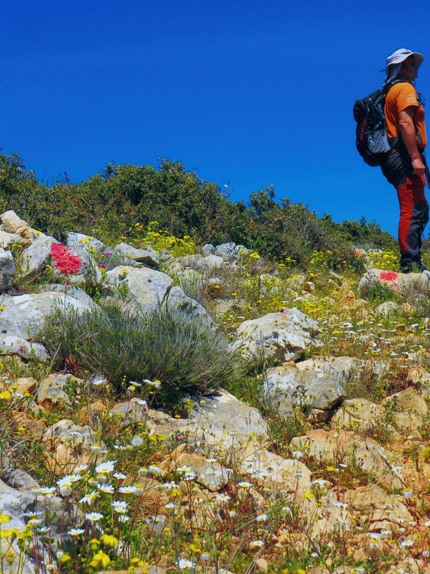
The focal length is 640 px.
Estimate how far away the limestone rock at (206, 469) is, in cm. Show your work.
Opposite edges: (176, 460), (227, 483)
Physical span: about 35.9 cm
Apparent span = sqrt((227 - 176)^2 + (483 - 460)^2) = 56 px
Depth = focal length * physical span / apparent span = 640 * 35.9 / 56 = 410.3 cm
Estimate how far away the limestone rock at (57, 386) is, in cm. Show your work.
Opposite edges: (40, 382), (79, 382)
Physical span: about 29.0 cm
Apparent span = 79 - 40 = 39 px
Depth = focal length * physical span / apparent span = 640 * 29.0 / 39 = 475.9 cm
